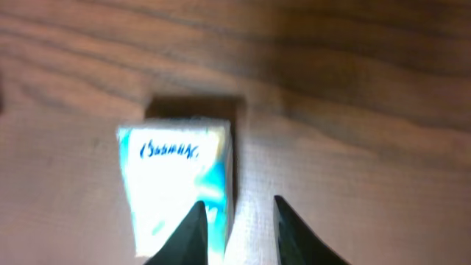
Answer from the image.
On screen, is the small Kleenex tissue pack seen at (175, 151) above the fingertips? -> yes
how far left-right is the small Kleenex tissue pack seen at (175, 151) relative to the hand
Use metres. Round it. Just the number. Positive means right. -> -0.03
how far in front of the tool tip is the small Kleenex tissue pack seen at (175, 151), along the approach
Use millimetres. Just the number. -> 25
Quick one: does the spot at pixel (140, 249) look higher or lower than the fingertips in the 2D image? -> lower
